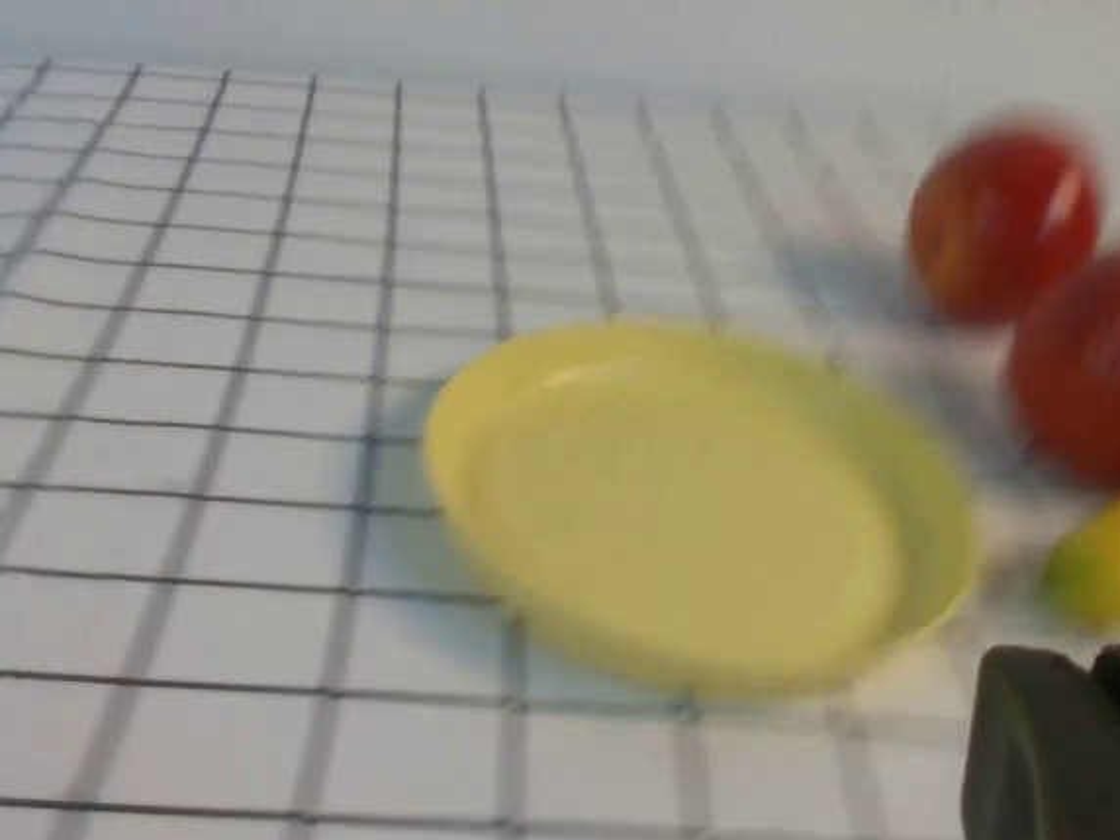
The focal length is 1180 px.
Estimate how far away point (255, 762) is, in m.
0.285
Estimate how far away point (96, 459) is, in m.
0.381
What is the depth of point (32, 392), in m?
0.412
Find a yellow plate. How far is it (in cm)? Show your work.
Pixel: (696, 500)
Edge pixels: (421, 446), (972, 575)
Apparent size = √((972 - 421)² + (575 - 446)²) = 566 px
Actual size ≈ 16.9 cm
Distance from the camera = focal length × actual size / apparent size = 1180 × 16.9 / 566 = 35.2 cm
